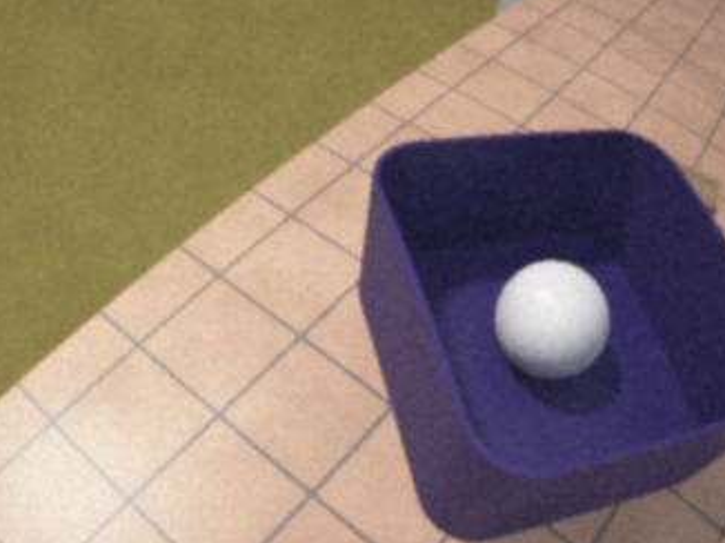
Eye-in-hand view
Please determine how far apart the bin at (646, 372) and the ball at (552, 319) are. [mm] Roughly is fine. Spell it out.
Answer:
Ninety-one millimetres
Please determine how far apart point (497, 481) and point (703, 223) are. [mm] Roughly is fine. Spell it out.
Answer:
One hundred eighty millimetres
Please determine how far apart point (683, 277) and point (599, 67) are. [mm] Roughly is fine. Spell it out.
Answer:
Two hundred sixty-seven millimetres
Please determine how far apart point (652, 90) and point (434, 283) are. [mm] Roughly is fine. Spell it out.
Answer:
Three hundred ten millimetres
Could you estimate how far the bin at (646, 372) is from the camera in mm? Roughly is fine. Spell it out.
Answer:
Three hundred thirty-two millimetres
What distance separates point (703, 223) from the camera in mm? Roughly is fine. Spell it out.
Answer:
Two hundred ninety-eight millimetres
How far back from the lens is the ball at (552, 319) in mm? Roughly is fine. Spell it out.
Answer:
Two hundred eighty-three millimetres
